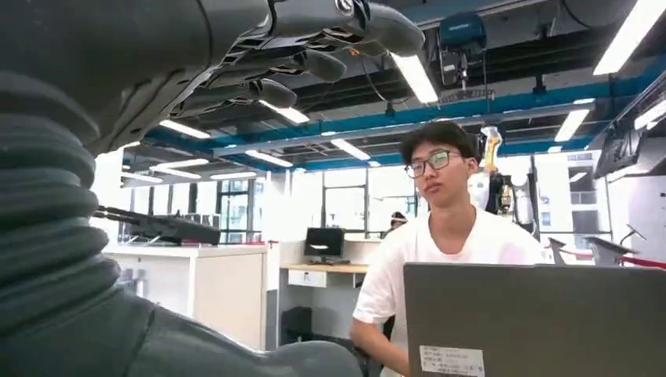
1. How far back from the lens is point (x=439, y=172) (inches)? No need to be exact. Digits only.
31
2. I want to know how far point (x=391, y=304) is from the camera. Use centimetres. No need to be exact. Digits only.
91
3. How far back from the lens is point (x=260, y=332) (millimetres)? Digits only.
713
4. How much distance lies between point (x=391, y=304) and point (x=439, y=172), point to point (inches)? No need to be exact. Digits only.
15
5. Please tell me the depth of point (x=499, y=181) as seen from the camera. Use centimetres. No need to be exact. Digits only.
187
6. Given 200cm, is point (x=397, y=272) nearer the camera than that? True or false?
true
